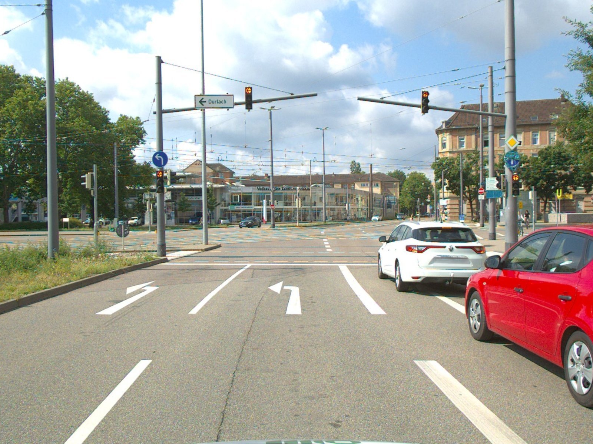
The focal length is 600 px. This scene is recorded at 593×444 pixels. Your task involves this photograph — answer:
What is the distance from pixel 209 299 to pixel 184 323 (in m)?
2.44

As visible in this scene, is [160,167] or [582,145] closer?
[582,145]

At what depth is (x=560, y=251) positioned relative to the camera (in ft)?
19.5

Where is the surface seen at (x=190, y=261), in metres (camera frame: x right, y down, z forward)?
(-3.60, 1.29, 20.29)

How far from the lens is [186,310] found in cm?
957

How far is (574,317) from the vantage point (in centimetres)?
528

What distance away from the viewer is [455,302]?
36.1 feet

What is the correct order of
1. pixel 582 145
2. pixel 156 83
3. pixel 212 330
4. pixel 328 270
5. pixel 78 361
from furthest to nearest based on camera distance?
pixel 156 83 > pixel 328 270 > pixel 582 145 > pixel 212 330 > pixel 78 361

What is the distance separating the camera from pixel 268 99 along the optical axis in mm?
23012

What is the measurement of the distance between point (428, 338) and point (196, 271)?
9.99 metres

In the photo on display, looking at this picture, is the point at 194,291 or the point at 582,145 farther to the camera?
the point at 582,145

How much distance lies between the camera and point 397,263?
1306 cm

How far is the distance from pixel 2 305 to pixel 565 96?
582 inches

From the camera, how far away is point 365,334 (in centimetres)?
793

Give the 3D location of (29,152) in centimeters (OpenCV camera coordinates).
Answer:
(-3273, -819, 7264)

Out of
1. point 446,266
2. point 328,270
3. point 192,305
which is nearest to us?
point 192,305

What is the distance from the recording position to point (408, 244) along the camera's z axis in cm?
1224

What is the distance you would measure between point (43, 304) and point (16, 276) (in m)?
4.10

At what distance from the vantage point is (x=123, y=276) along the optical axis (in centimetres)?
1488

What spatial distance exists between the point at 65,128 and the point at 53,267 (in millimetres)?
69065

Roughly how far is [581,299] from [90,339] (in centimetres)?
552

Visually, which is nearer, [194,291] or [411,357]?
[411,357]

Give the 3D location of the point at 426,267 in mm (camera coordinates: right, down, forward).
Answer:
(2562, 861, 11847)
